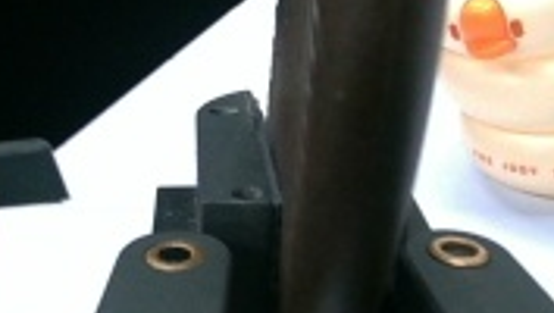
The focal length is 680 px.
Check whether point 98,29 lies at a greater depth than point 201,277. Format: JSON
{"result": true}

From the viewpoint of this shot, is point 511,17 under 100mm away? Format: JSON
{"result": false}

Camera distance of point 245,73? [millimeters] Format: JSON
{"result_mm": 507}

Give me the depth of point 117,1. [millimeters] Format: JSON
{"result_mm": 1254}

